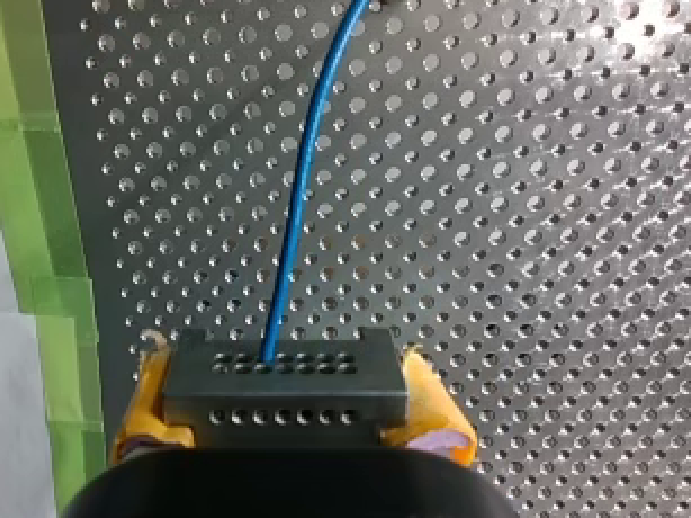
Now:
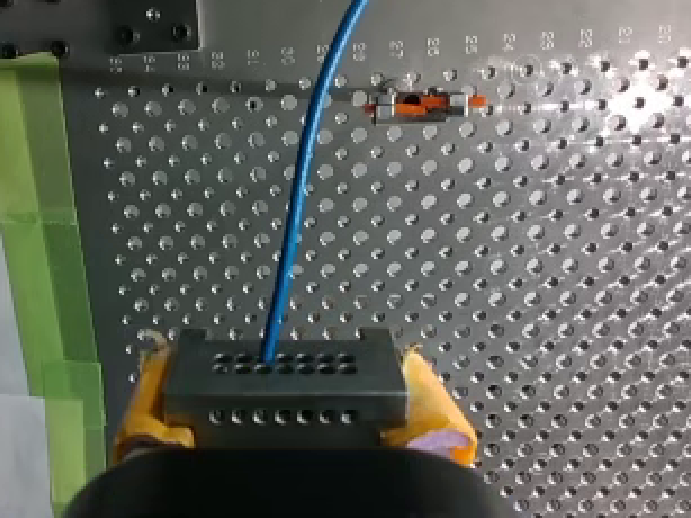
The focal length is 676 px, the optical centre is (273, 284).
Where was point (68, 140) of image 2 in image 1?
[48, 38]
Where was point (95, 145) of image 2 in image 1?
[77, 43]
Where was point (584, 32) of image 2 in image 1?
out of view
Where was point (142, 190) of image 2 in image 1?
[129, 92]
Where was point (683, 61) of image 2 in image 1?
out of view
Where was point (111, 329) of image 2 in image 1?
[100, 243]
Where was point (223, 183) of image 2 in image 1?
[214, 84]
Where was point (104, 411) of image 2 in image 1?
[96, 327]
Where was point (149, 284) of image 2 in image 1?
[139, 195]
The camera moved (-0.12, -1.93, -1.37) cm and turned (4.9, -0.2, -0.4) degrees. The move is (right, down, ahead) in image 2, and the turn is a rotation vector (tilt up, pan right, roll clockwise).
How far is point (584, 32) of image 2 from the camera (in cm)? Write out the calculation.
Same point in image 1: out of view, so can't triangulate
Estimated depth ≈ 36.3 cm
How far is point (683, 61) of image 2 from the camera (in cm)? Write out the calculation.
Same point in image 1: out of view, so can't triangulate
Estimated depth ≈ 36.2 cm
